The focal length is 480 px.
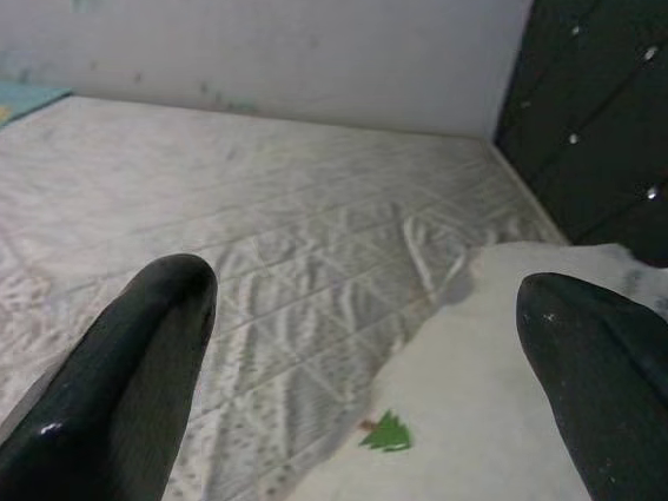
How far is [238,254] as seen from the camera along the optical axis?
2.535 ft

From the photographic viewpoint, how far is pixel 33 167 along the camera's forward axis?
3.085ft

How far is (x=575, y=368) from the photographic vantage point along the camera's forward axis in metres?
0.08

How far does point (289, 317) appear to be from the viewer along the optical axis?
661mm

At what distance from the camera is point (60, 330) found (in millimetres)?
596

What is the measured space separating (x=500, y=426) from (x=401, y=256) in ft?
1.57

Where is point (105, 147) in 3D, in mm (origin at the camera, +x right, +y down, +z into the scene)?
(-499, -224, 1045)

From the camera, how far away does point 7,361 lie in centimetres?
54.9

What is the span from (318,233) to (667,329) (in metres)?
0.78

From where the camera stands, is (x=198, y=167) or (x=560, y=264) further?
(x=198, y=167)

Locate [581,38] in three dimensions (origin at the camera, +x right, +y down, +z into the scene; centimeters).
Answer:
(47.9, -41.1, 92.3)

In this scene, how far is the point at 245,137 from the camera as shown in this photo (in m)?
1.18

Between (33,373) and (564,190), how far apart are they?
0.93 metres

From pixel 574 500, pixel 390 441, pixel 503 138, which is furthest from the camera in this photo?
pixel 503 138

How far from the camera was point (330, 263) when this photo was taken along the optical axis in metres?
0.78

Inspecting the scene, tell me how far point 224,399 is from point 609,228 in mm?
666

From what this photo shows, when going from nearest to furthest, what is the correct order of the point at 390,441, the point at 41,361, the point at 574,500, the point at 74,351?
the point at 74,351
the point at 574,500
the point at 390,441
the point at 41,361

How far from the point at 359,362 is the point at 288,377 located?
3.75 inches

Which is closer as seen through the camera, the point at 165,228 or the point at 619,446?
the point at 619,446

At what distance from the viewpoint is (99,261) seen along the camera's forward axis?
2.356ft

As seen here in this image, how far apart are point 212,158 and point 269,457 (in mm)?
735

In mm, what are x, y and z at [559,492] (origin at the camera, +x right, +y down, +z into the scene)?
(151, 162, 317)

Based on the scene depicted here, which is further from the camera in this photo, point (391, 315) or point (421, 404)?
point (391, 315)
